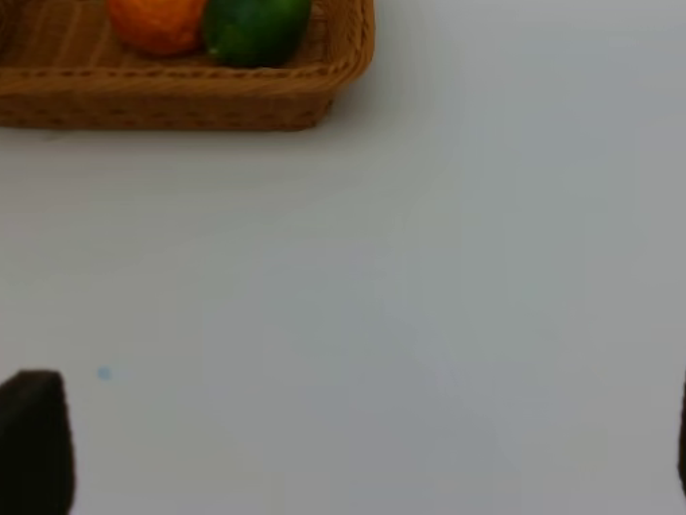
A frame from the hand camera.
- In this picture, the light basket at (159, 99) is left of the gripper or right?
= left
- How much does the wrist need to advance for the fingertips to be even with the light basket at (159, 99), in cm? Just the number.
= 39.8
